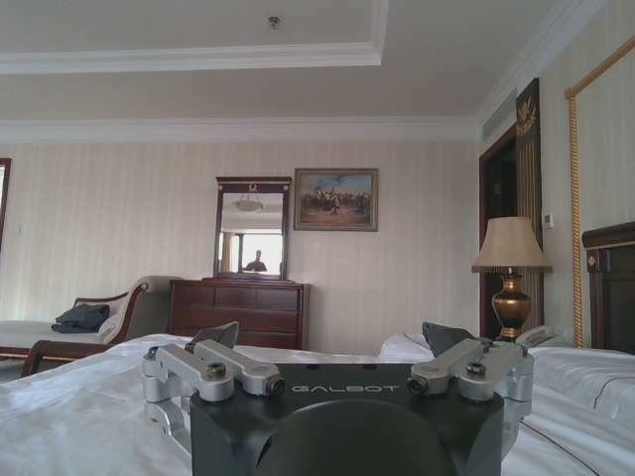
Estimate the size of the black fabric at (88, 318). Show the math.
Actual span ≈ 43.1 cm
Edges: (57, 318), (107, 318)
Span in the image = 107 − 57 = 50 px
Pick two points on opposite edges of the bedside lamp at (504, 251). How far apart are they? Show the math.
Actual span ≈ 56.6 cm
Edges: (491, 219), (528, 311)
Span in the image = √((528 − 491)² + (311 − 219)²) = 99 px
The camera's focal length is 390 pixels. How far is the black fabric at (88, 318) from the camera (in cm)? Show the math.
Distance from the camera = focal length × actual span ÷ span in the image = 390 × 43.1 ÷ 50 = 336.2 cm
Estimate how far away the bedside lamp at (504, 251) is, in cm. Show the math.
Distance from the camera = focal length × actual span ÷ span in the image = 390 × 56.6 ÷ 99 = 223.0 cm
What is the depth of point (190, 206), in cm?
388.9
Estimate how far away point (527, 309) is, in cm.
220.4
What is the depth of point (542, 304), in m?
2.35
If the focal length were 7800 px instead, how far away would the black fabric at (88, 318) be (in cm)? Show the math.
Distance from the camera = focal length × actual span ÷ span in the image = 7800 × 43.1 ÷ 50 = 6723.6 cm
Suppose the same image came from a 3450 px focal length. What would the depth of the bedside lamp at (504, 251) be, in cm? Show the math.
Distance from the camera = focal length × actual span ÷ span in the image = 3450 × 56.6 ÷ 99 = 1972.4 cm
